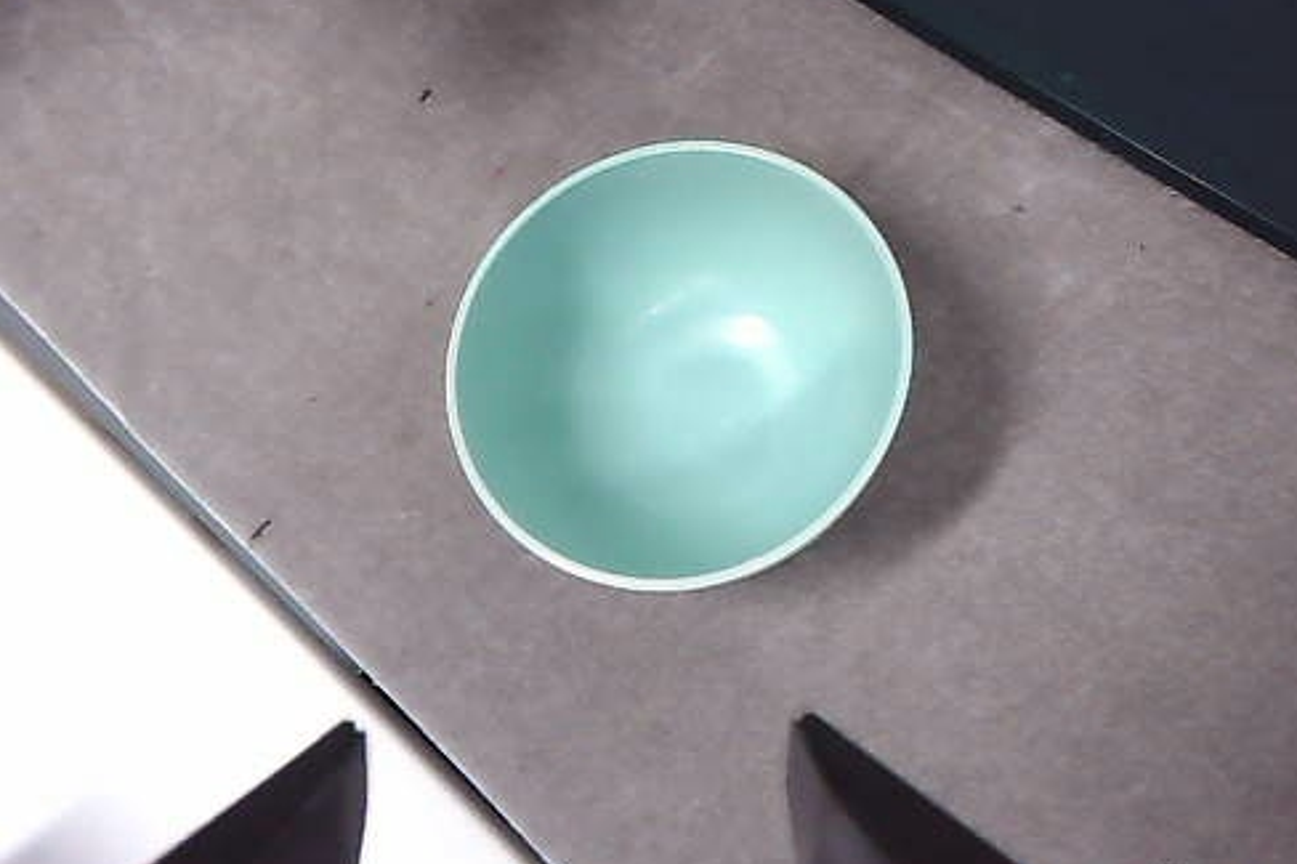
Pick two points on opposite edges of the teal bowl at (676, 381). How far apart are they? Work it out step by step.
Actual span ≈ 12.3 cm
Edge pixels: (447, 365), (910, 365)
Span in pixels = 910 − 447 = 463 px
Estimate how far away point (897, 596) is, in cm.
32.7
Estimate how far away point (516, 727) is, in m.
0.347
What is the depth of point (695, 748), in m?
0.331
